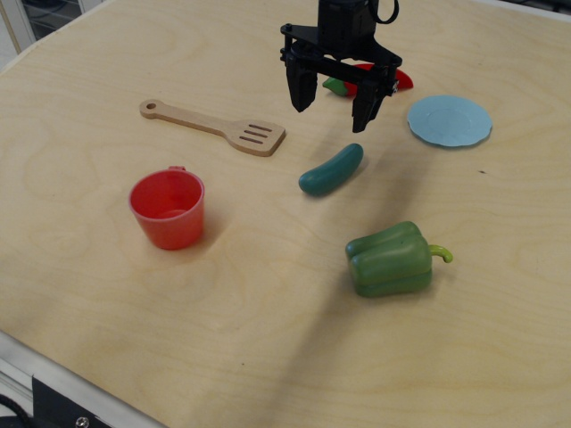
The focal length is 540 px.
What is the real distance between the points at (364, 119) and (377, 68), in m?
0.040
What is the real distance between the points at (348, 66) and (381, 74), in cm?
3.2
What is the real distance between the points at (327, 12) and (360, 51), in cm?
3.9
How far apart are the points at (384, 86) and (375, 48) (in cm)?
3.0
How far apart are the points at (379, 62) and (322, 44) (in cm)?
4.6
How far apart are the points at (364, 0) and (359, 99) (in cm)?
7.1
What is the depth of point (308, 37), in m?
0.422
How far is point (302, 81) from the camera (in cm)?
44.7
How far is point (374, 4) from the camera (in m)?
0.407
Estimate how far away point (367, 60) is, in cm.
39.9
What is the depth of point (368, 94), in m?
0.410
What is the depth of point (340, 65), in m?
0.426
